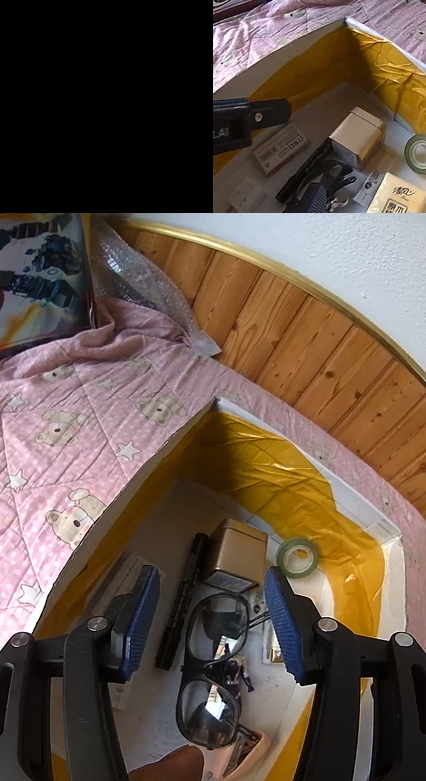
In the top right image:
camera-to-gold tin located at [358, 136] distance: 25.0 centimetres
estimated depth of the tissue pack located at [395, 211]: 21.3 centimetres
proximity winner the white charger located at [246, 201] vs the surface at [405, 3]: the white charger located at [246, 201]
the green tape roll located at [422, 153] z distance from camera: 25.2 centimetres
the surface at [421, 118] camera depth: 25.0 centimetres
